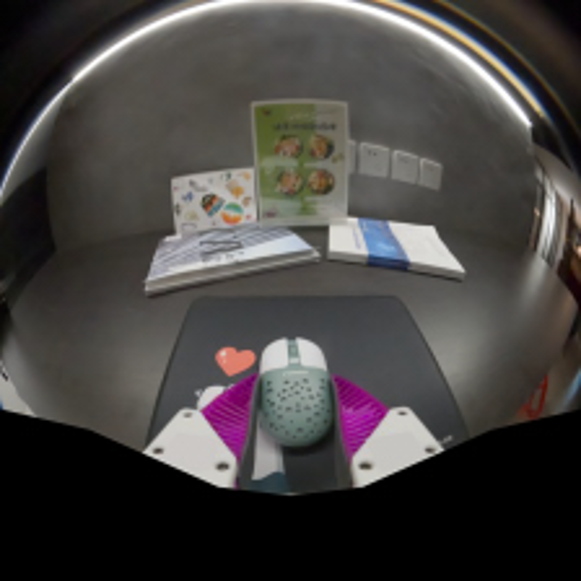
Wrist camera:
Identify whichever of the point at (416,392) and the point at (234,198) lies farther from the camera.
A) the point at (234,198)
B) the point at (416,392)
A
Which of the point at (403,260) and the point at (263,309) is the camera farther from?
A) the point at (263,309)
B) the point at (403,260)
B
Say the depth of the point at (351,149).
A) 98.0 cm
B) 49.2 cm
B
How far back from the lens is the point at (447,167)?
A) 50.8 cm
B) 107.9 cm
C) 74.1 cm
A
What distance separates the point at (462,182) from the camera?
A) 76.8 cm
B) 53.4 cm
B
